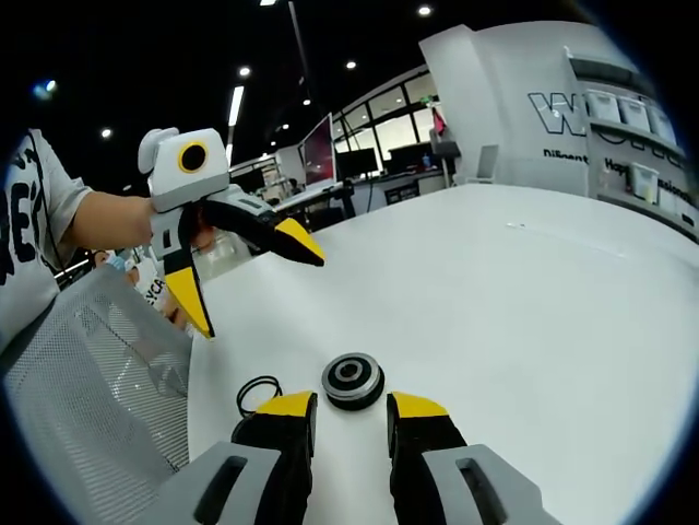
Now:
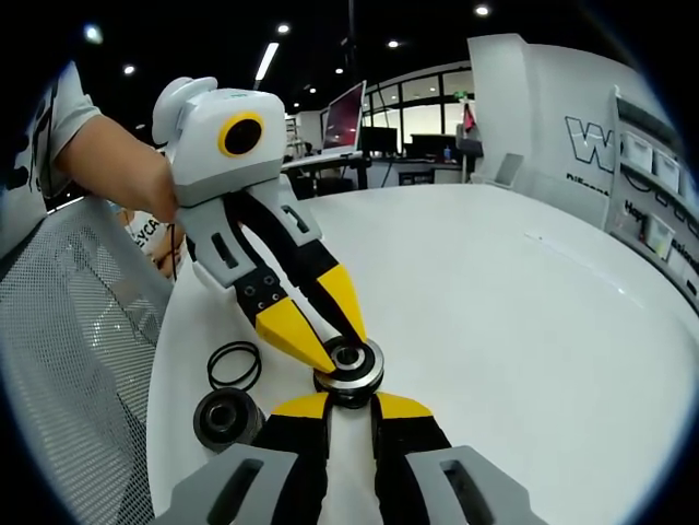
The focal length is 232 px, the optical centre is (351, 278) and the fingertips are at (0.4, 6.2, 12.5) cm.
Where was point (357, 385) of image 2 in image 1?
[362, 392]
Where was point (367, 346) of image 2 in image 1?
[363, 359]
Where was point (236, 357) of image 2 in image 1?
[260, 389]
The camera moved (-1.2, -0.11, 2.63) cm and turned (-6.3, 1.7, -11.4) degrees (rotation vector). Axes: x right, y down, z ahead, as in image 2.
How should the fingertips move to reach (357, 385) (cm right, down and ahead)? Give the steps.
Same point in image 1: (362, 392)
Lens distortion: too large to triangulate
Depth by eye ≈ 11.5 cm
Right of the camera ≈ 0.3 cm
Down from the camera ≈ 5.7 cm
Offset = (right, down, depth) - fingertips = (0.3, 5.7, 11.5) - (0.4, 6.2, 12.5) = (-0.1, -0.5, -1.0) cm
Between the fingers? yes
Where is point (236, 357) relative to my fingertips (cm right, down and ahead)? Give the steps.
Same point in image 1: (260, 389)
Lens distortion: too large to triangulate
Depth by eye ≈ 15.2 cm
Right of the camera ≈ -8.6 cm
Down from the camera ≈ 5.9 cm
Offset = (right, down, depth) - fingertips = (-8.6, 5.9, 15.2) - (0.4, 6.2, 12.5) = (-9.0, -0.3, 2.7) cm
Between the fingers? no
